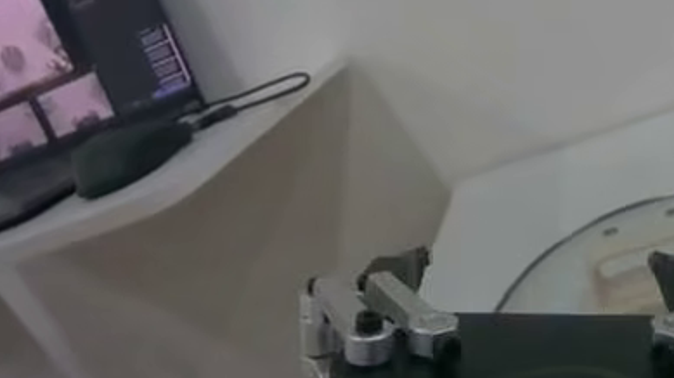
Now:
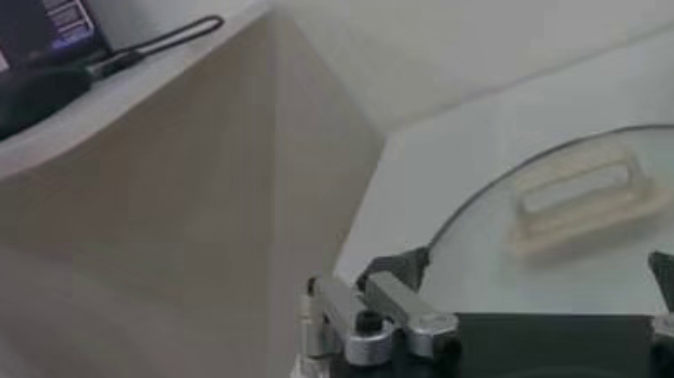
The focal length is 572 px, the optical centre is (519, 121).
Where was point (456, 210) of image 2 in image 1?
[526, 268]
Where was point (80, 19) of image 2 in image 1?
[179, 72]
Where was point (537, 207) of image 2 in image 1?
[613, 272]
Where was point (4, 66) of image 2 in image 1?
[110, 113]
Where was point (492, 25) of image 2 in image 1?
[559, 81]
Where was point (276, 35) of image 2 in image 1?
[351, 88]
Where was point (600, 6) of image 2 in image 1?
[666, 64]
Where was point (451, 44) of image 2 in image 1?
[518, 99]
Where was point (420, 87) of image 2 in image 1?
[486, 140]
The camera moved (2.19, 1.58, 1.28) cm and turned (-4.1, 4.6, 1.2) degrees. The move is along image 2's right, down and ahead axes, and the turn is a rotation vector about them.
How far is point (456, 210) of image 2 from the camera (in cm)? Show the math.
Same point in image 1: (526, 268)
Lens distortion: small
With the camera's turn undone = (526, 268) rotated by (4.1, -4.6, -1.2) degrees = (483, 226)
Shift in x = 483 − 456 = 27 px
Pixels from centre = 483 − 519 = -36 px
Depth = (focal length × move right − pixels from centre × move ahead) ÷ shift = (572 × 2.19 − (-36) × 1.28) ÷ 27 = (1252.68 − (-46.08)) ÷ 27 = 1298.76 ÷ 27 = 48.1 cm
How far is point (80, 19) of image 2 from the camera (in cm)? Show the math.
Same point in image 1: (179, 72)
Lens distortion: small
With the camera's turn undone = (179, 72) rotated by (4.1, -4.6, -1.2) degrees = (109, 35)
Shift in x = 109 − 80 = 29 px
Pixels from centre = 109 − 519 = -410 px
Depth = (focal length × move right − pixels from centre × move ahead) ÷ shift = (572 × 2.19 − (-410) × 1.28) ÷ 29 = (1252.68 − (-524.8)) ÷ 29 = 1777.48 ÷ 29 = 61.3 cm
